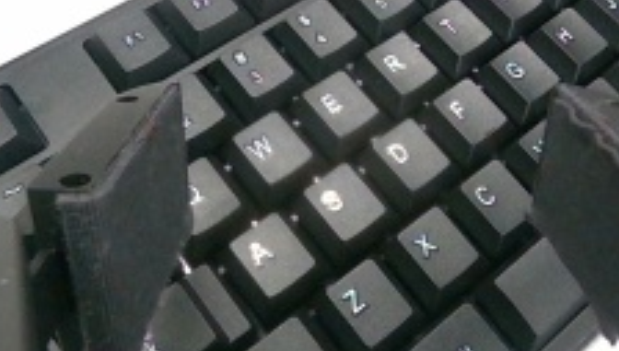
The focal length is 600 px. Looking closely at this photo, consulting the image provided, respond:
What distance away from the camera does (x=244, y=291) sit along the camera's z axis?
120mm

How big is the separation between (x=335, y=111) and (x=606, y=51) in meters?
0.07

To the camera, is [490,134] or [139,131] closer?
[139,131]

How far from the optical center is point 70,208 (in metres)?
0.07

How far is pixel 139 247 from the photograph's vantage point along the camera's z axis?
0.278 ft

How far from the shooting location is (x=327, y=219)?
0.12 m

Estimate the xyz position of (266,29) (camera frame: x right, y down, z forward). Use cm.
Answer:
(-1.0, -3.6, 14.7)

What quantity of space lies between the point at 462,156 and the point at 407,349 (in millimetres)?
46

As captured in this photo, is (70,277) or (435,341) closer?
(70,277)

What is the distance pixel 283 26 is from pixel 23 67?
0.197ft

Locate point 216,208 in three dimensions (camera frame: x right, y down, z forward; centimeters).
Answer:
(-1.9, 0.7, 12.4)

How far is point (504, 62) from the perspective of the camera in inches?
5.65

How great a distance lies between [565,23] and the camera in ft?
0.49

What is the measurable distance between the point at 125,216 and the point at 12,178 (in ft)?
0.19

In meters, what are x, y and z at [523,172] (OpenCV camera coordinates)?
(0.049, -0.001, 0.135)

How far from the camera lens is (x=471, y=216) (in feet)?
0.42

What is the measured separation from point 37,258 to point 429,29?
10.7cm

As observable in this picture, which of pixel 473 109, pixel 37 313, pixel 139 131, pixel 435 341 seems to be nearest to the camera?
pixel 37 313

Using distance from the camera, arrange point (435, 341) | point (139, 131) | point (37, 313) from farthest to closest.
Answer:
point (435, 341) → point (139, 131) → point (37, 313)

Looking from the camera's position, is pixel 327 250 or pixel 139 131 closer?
pixel 139 131

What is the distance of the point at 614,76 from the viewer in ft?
0.48

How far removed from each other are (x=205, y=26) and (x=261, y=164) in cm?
3.8

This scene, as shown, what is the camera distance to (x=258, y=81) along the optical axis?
13.7cm
